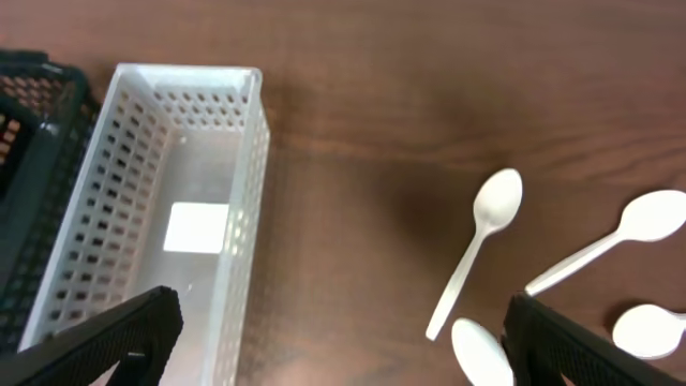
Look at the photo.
1. do i go right to grab the white basket at <179, 144>?
No
2. What's the spacing between the jaw tips and the spoon at <498, 197>?
~10.4 inches
3. Fingertips to the black basket at <29, 121>: how far?
~15.9 inches
4. Report the distance the white basket at <179, 144> lies ahead of the fingertips along the gripper's heading.
~10.8 inches
